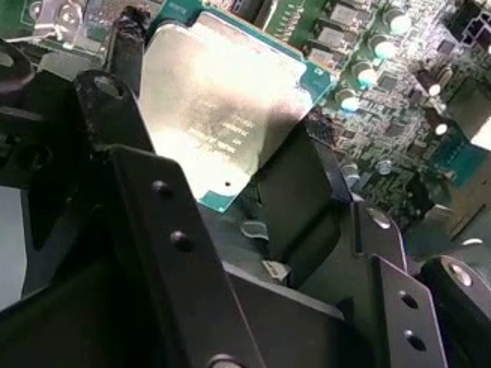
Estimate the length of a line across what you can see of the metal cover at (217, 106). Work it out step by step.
Actual span ~ 4.1 cm
Opposite edges: (144, 59), (279, 146)
Span in pixels = sqrt((279 - 144)**2 + (146 - 59)**2) = 161 px
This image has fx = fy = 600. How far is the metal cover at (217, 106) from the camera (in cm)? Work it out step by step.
Depth = focal length * actual span / span in pixels = 600 * 4.1 / 161 = 15.3 cm
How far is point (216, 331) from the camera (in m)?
0.068
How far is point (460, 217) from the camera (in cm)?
27.6
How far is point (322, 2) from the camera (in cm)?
24.4
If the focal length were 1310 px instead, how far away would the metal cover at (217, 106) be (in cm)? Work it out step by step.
Depth = focal length * actual span / span in pixels = 1310 * 4.1 / 161 = 33.4 cm
